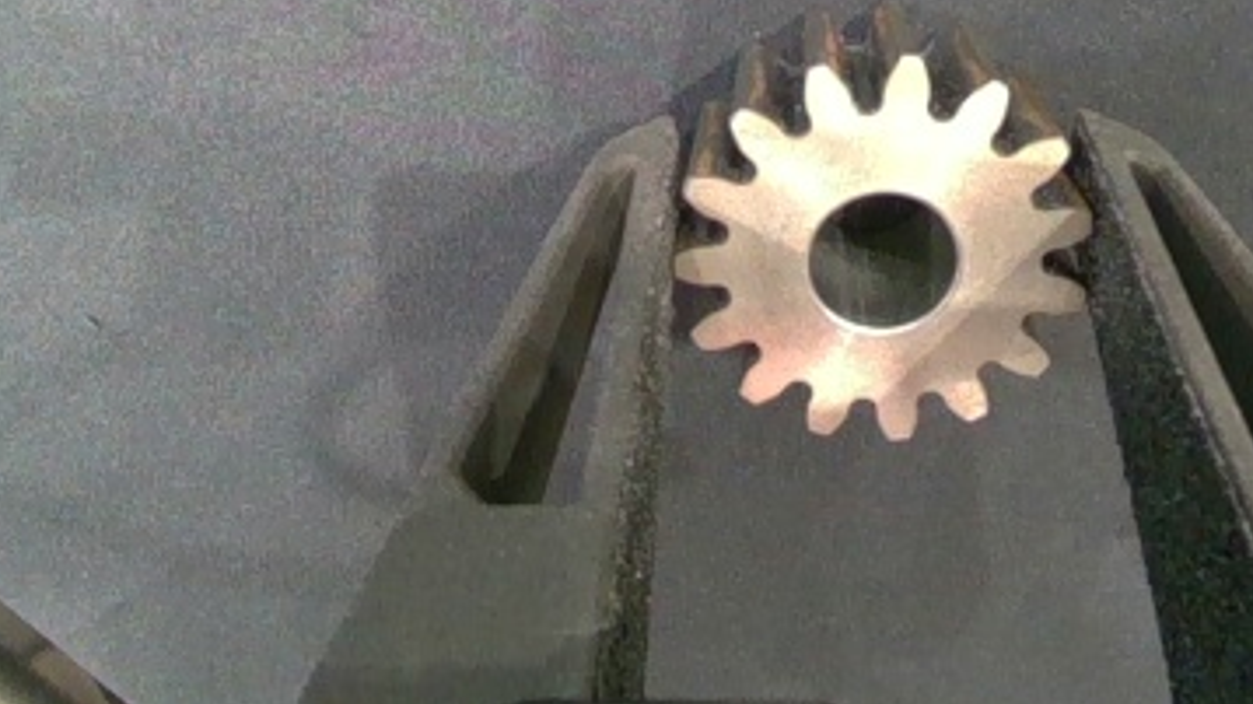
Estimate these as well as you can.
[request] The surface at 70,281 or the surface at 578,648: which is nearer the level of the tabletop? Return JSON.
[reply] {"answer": "surface at 70,281"}
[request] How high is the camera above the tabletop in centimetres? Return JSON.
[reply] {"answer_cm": 12.6}
